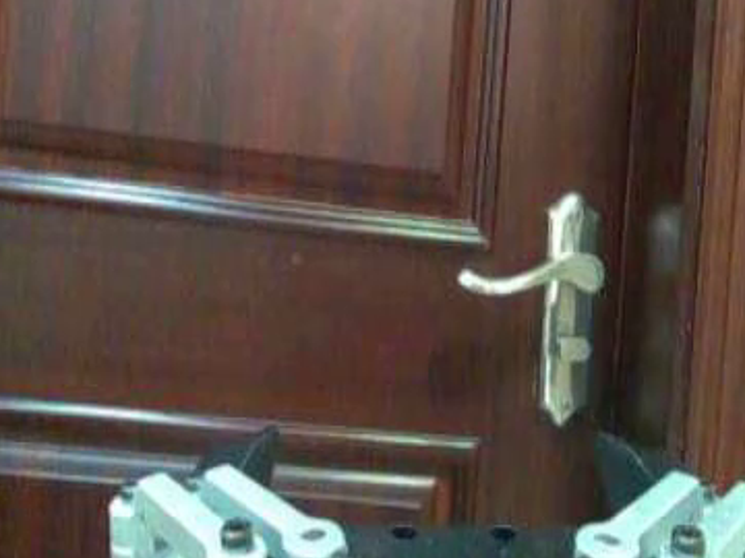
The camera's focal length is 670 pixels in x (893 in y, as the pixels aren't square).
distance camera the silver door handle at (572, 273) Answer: ~51.6 centimetres
